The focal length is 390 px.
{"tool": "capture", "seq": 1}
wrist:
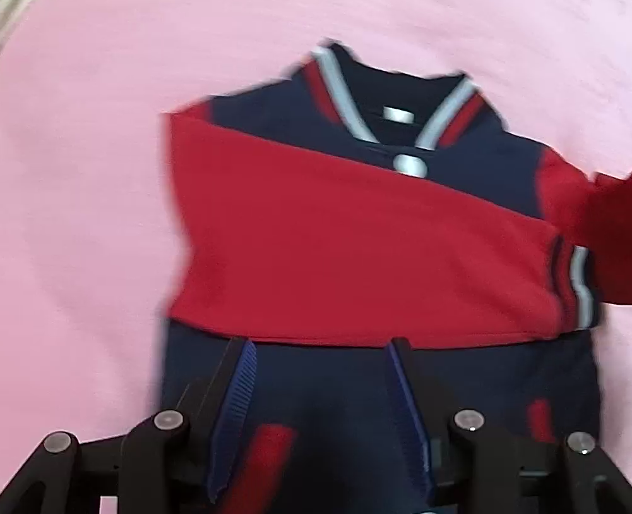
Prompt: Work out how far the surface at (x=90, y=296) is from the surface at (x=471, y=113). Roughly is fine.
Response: 33 centimeters

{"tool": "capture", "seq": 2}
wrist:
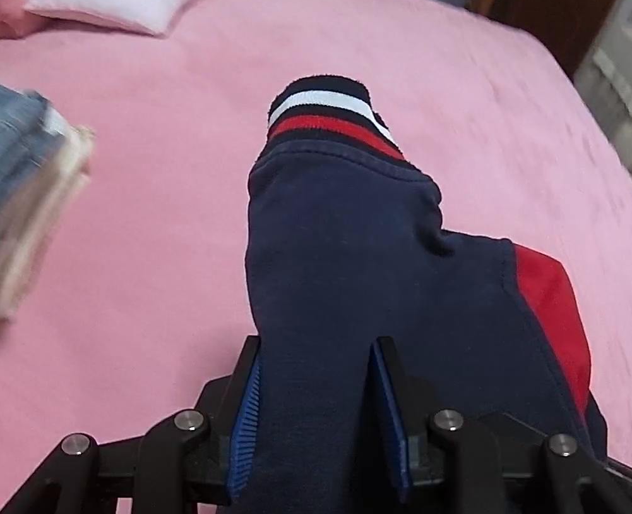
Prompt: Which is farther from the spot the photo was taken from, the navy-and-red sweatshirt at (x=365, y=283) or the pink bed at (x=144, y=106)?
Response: That would be the pink bed.

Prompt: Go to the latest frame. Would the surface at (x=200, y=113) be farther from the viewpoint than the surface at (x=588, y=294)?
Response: yes

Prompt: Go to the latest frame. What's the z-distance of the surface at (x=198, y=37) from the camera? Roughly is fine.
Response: 81 centimeters from the camera.

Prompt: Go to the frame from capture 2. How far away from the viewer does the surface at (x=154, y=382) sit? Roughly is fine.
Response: It's roughly 38 centimeters from the lens.

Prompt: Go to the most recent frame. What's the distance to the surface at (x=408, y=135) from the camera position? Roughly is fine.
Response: Its depth is about 69 centimeters.

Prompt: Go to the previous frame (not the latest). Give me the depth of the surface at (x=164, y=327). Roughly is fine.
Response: 23 centimeters, roughly.

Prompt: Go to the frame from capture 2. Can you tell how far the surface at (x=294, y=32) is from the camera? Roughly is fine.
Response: I'd estimate 88 centimeters.

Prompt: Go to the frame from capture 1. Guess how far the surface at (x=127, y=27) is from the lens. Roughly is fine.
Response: 29 centimeters from the camera.

